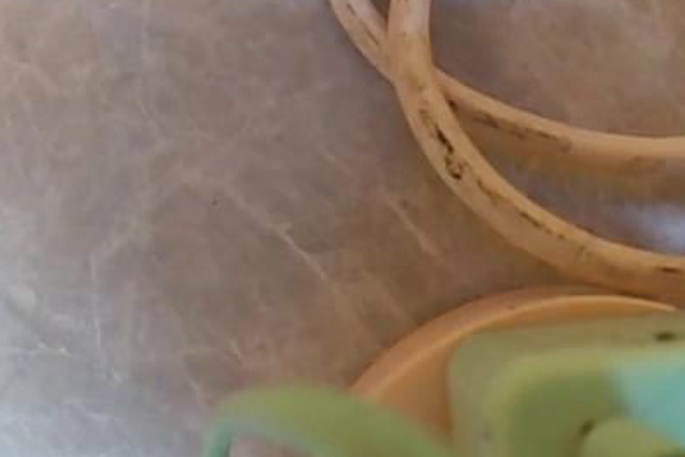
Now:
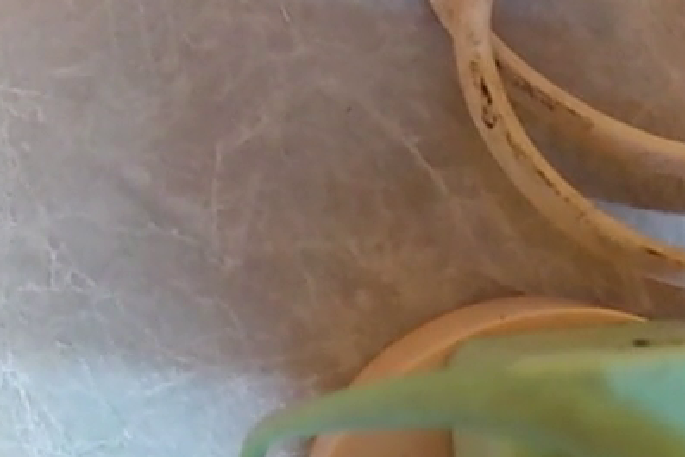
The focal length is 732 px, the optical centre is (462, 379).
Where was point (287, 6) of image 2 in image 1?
[143, 98]
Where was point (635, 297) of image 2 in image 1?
hidden
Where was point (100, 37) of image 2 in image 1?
out of view
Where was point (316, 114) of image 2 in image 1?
[182, 212]
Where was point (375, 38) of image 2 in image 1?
[234, 120]
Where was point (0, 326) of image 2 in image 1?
out of view
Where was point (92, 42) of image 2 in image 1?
out of view
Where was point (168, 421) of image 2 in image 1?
out of view
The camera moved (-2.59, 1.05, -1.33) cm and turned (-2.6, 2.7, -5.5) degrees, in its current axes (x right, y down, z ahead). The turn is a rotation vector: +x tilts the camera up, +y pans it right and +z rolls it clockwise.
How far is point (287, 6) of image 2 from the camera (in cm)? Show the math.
In image 1: (143, 98)
Lens distortion: too large to triangulate
Estimated depth ≈ 13.0 cm
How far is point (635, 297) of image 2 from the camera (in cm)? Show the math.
In image 1: hidden, so can't triangulate
Estimated depth ≈ 15.1 cm
